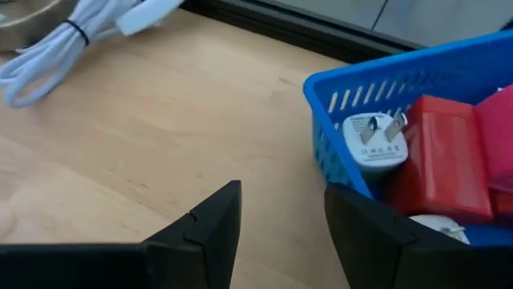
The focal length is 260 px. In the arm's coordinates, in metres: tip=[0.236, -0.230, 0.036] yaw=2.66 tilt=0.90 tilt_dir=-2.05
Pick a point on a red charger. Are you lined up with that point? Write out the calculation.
Red charger: pixel (438, 187)
Where the gripper would land if lowered vertically: (276, 216)
Error right in the picture ≈ 0.060 m
Error up in the picture ≈ -0.003 m
Picture right, in the arm's axes = (cos(yaw), sin(yaw)) = (cos(2.66), sin(2.66)) = (-0.886, 0.463)
Picture up, in the arm's axes = (-sin(yaw), cos(yaw)) = (-0.463, -0.886)
Move = error right * picture right + error up * picture up = 0.060 * (-0.886, 0.463) + (-0.003) * (-0.463, -0.886) = (-0.052, 0.030) m
Goal = tip + move = (0.236, -0.230) + (-0.052, 0.030) = (0.184, -0.200) m
Length of the move = sqrt((-0.052)^2 + 0.030^2) = 0.060 m
Lined up (within 0.02 m)? 0.060 >= 0.02, so no
